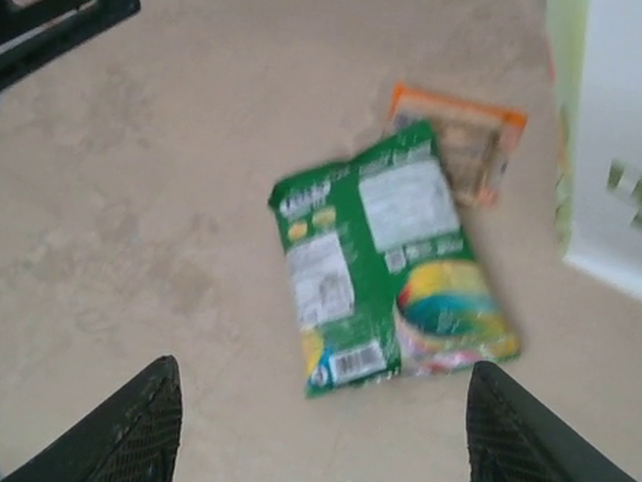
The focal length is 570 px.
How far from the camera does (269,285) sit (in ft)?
1.433

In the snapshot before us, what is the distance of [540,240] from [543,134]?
7.9cm

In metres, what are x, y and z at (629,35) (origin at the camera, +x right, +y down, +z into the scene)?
(0.092, -0.061, 0.164)

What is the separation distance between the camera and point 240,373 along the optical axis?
0.418 meters

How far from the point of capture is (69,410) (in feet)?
1.529

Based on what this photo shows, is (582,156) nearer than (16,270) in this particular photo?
Yes

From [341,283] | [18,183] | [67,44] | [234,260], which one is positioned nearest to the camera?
[67,44]

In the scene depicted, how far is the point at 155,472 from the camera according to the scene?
0.286ft

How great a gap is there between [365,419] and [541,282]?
0.141 metres

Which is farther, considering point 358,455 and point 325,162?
point 325,162

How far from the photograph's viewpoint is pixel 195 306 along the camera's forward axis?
456 mm

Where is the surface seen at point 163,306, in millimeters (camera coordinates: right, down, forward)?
(-128, 53, 468)

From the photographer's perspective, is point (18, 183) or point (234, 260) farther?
point (18, 183)

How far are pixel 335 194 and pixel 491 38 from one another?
0.601ft

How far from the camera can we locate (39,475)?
0.064 m

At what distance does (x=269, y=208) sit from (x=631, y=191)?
0.285 m

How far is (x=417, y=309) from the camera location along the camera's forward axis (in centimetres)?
35.6

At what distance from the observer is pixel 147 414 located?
0.268 feet

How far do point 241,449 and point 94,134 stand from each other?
1.204 ft

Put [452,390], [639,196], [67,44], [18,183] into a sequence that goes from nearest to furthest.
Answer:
[67,44], [639,196], [452,390], [18,183]

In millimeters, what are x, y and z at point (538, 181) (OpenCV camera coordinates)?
(148, -41, 383)

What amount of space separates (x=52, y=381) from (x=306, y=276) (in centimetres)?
25.0

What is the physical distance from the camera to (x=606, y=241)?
30.3cm
